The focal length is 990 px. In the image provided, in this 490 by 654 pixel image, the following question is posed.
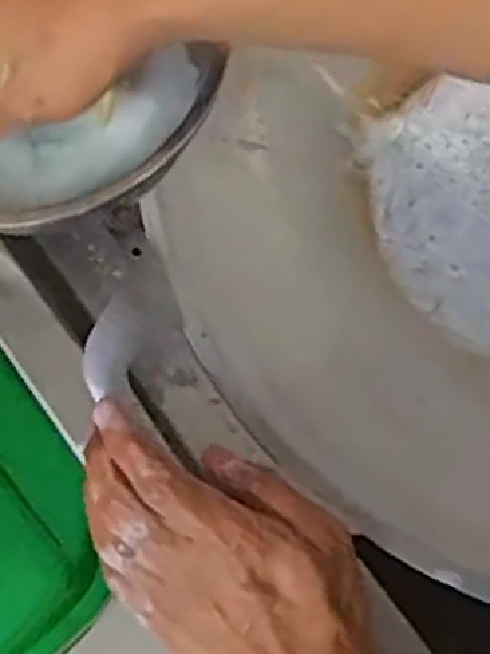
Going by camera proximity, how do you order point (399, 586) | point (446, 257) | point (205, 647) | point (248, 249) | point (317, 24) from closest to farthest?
point (317, 24) → point (205, 647) → point (399, 586) → point (248, 249) → point (446, 257)

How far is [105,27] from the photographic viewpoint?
0.38m

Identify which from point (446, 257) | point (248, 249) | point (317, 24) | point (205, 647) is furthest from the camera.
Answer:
point (446, 257)

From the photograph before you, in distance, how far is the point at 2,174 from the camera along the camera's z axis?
474 millimetres

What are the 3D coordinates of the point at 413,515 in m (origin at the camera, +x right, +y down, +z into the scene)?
(0.080, 0.089, 0.496)

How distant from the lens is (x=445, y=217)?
2.132 feet

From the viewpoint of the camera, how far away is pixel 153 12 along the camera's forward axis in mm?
372

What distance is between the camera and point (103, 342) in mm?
439

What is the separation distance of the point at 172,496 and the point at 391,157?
330mm

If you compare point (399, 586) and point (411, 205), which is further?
point (411, 205)

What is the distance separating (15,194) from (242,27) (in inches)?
6.39

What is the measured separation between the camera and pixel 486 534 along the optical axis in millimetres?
503

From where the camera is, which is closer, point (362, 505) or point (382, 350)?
point (362, 505)

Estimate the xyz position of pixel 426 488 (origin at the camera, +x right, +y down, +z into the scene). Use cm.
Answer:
(9.0, 8.0, 51.4)

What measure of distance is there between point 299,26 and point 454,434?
281 mm

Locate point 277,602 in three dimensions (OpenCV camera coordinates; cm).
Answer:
(1.2, 10.7, 40.3)

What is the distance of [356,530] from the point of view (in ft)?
1.57

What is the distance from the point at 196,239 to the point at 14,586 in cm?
32.6

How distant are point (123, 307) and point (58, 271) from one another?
2.33 inches

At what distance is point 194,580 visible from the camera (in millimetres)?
406

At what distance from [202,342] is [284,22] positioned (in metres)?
0.18

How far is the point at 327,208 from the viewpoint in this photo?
61.9 cm

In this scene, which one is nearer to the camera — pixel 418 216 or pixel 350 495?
pixel 350 495
